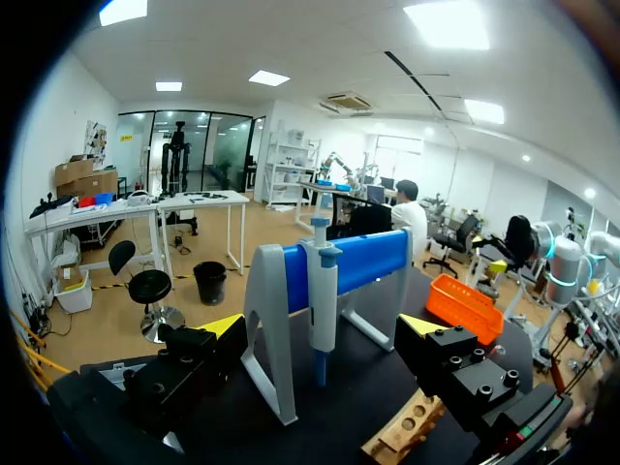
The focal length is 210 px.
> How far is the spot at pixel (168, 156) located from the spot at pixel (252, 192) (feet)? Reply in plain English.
The segment joining the spot at pixel (168, 156) and the spot at pixel (252, 192) has a length of 11.2 feet.
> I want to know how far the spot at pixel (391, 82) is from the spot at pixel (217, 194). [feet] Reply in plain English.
Taking depth into account, the spot at pixel (391, 82) and the spot at pixel (217, 194) are 9.2 feet apart.
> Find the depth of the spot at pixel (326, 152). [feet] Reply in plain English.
The spot at pixel (326, 152) appears at a camera distance of 17.2 feet.
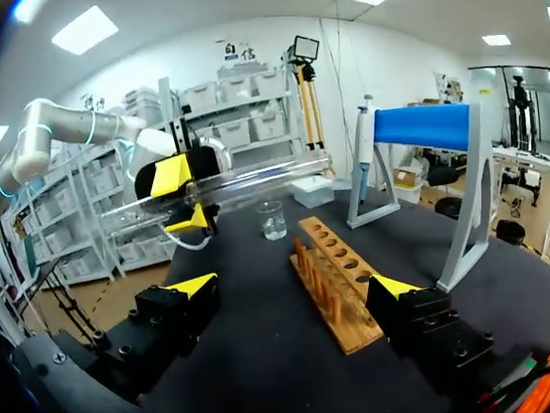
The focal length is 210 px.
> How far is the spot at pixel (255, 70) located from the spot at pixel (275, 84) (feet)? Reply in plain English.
The segment joining the spot at pixel (255, 70) and the spot at pixel (275, 84) has a length of 2.0 feet.
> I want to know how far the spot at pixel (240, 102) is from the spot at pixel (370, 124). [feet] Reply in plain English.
Taking depth into account, the spot at pixel (240, 102) and the spot at pixel (370, 124) are 5.3 feet apart.
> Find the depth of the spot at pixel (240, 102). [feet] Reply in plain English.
The spot at pixel (240, 102) appears at a camera distance of 5.5 feet.
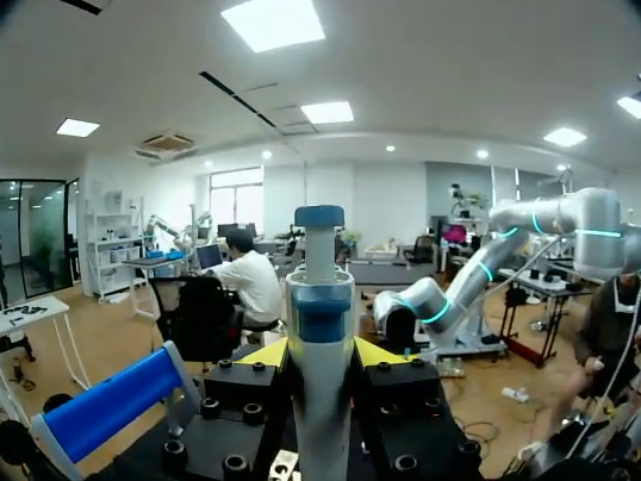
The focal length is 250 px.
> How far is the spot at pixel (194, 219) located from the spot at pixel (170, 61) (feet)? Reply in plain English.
The segment joining the spot at pixel (194, 219) and the spot at pixel (170, 61) has a length of 6.5 feet.
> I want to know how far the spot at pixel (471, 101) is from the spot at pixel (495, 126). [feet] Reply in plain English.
Taking depth into account, the spot at pixel (471, 101) and the spot at pixel (495, 126) are 3.0 feet apart.
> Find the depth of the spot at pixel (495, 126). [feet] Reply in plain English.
The spot at pixel (495, 126) appears at a camera distance of 9.1 feet.
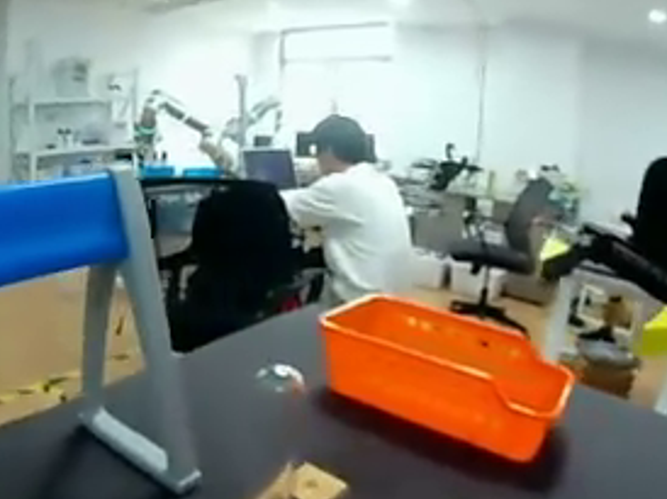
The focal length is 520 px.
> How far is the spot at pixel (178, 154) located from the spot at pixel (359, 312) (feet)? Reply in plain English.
The segment joining the spot at pixel (178, 154) and the spot at pixel (359, 312) has a length of 13.9 feet.
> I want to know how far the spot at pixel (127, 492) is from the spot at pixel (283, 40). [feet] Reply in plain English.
Taking depth into account, the spot at pixel (127, 492) and the spot at pixel (283, 40) are 21.6 feet apart.
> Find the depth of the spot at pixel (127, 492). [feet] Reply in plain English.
The spot at pixel (127, 492) appears at a camera distance of 1.3 feet.
